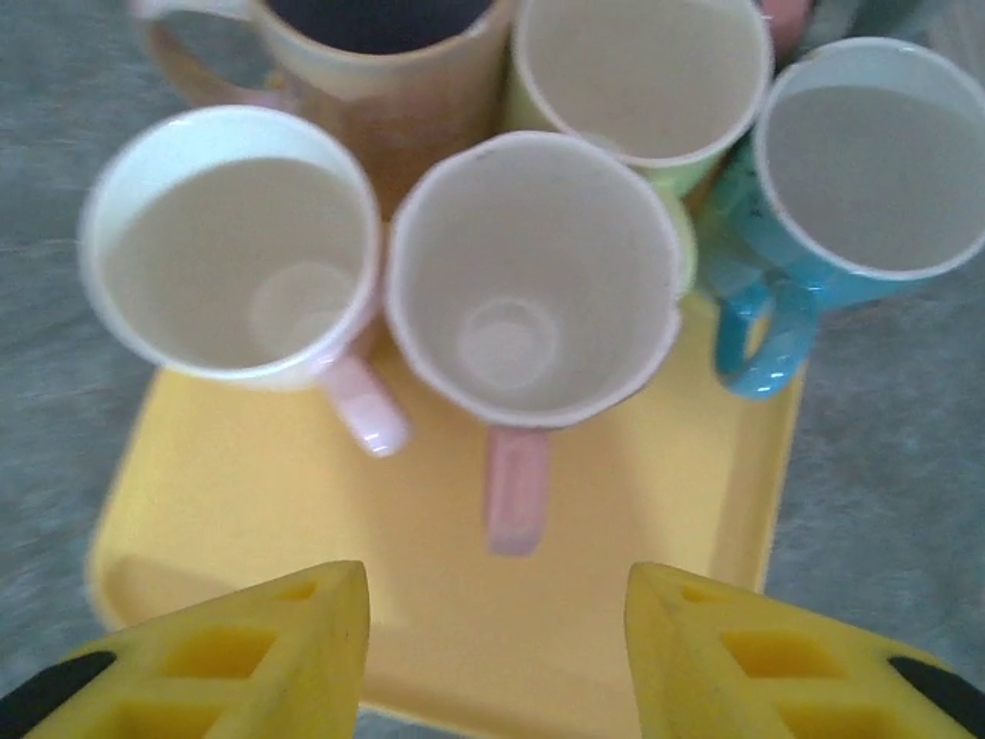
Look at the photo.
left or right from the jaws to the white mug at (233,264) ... Left
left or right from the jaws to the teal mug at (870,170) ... Right
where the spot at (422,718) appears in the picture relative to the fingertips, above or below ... Below
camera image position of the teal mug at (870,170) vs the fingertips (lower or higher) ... Higher
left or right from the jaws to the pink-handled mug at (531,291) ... Right
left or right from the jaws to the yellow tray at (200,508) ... Left
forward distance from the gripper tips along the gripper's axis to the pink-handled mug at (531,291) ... 16.3 centimetres
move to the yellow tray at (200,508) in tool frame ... Left by 12.7 centimetres; down by 9.4 centimetres; forward by 13.3 centimetres
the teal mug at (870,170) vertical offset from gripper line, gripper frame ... Up by 4.4 centimetres
